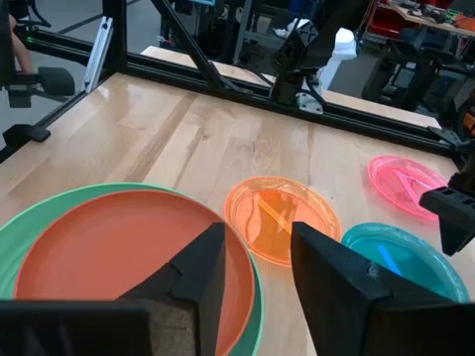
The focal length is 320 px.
Query: What's the distance from the claw tips to the orange plate seen at 101,248? Tell me briefly.
Result: About 0.241m.
